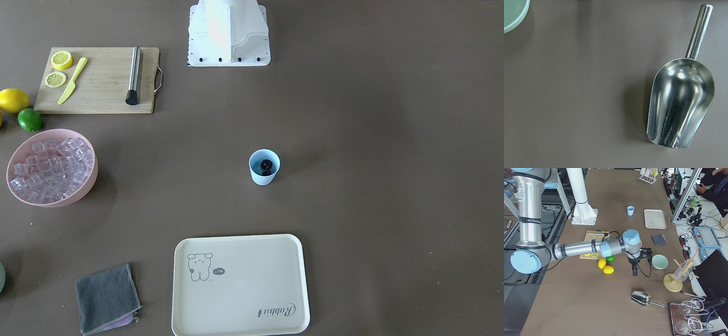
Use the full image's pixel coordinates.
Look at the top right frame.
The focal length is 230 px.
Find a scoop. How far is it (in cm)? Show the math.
Pixel: (680, 104)
Endpoints: (659, 70), (714, 80)
Span in pixels = √((714 − 659)² + (80 − 70)²) = 56 px
Actual span ≈ 8.6 cm
Distance = focal length × actual span / span in pixels = 230 × 8.6 / 56 = 35.3 cm
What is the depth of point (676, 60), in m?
0.369
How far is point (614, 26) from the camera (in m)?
0.419
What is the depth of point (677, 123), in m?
0.367
